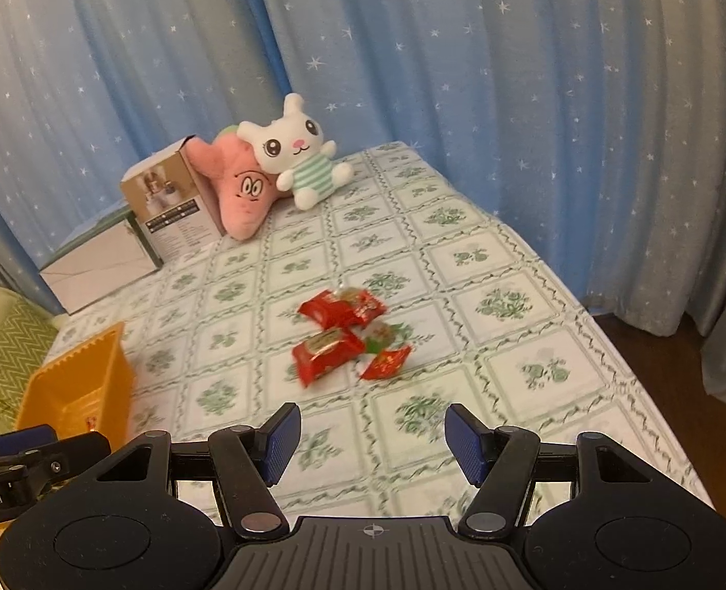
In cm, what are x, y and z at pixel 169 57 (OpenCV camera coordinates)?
(-45.0, -56.2, 69.1)

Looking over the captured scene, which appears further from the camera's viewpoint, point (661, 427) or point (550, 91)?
point (550, 91)

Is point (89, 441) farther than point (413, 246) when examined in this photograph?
No

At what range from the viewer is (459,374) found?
1.034 feet

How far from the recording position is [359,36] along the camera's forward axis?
2.116ft

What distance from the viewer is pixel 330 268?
1.578 ft

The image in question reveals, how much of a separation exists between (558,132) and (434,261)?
0.58m

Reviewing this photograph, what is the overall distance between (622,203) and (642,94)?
1.079ft

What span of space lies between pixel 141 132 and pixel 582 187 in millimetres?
1178

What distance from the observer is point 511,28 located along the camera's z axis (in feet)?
2.00

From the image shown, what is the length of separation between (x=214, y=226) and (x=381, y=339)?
44.4 cm

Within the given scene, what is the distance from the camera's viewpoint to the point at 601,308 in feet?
3.74

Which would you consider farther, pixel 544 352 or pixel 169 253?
pixel 169 253

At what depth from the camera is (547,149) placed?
771mm

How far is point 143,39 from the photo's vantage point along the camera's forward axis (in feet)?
2.12

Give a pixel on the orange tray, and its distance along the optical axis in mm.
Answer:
(83, 375), 433 mm

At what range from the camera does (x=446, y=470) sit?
254 millimetres

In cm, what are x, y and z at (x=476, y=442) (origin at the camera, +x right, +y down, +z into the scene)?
(3.0, 3.9, 9.4)
